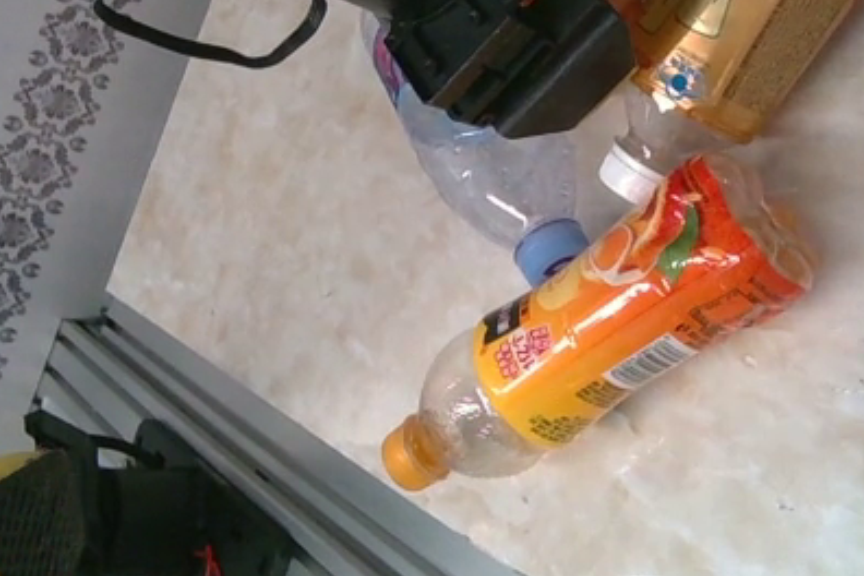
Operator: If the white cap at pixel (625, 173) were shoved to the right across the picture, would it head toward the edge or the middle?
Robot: the edge
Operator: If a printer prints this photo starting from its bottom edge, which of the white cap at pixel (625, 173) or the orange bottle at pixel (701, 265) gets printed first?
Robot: the orange bottle
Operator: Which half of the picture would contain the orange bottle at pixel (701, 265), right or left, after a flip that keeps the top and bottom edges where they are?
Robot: left
